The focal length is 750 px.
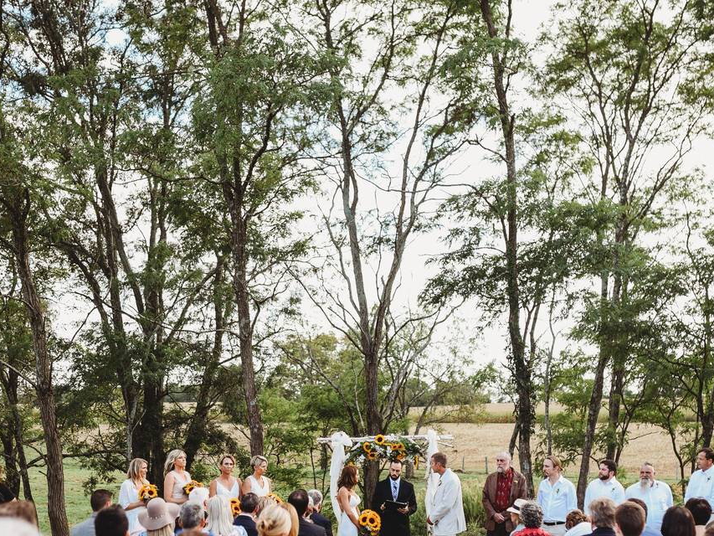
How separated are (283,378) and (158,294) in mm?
5262

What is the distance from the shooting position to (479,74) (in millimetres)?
18186

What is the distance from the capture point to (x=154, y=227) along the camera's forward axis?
21878mm

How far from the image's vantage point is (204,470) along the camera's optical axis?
2067 centimetres

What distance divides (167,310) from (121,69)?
6.28 metres

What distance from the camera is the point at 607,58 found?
21.5 metres

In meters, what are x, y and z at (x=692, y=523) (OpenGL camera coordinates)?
(2.20, -1.68, -4.93)

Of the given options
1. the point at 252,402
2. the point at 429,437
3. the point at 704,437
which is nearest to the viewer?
the point at 429,437

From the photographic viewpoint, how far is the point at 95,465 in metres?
20.2

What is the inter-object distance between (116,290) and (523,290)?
10680 millimetres

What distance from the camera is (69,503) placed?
31257mm

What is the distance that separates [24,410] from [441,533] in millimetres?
15725

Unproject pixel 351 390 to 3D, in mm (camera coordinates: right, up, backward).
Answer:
(-166, -4048, -24828)

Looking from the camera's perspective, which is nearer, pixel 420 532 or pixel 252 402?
pixel 252 402

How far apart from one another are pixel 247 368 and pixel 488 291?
552 centimetres

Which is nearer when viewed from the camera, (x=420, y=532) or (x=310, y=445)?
(x=420, y=532)

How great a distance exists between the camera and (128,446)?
1805 centimetres

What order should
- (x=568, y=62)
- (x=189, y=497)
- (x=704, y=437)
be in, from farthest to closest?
(x=568, y=62) → (x=704, y=437) → (x=189, y=497)

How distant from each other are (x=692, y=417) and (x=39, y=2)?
24.4m

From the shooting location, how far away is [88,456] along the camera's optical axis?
2002 cm

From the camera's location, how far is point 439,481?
9984 millimetres

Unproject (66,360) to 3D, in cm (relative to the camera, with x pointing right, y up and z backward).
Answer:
(-749, -238, -1939)

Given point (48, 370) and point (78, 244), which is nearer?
point (48, 370)
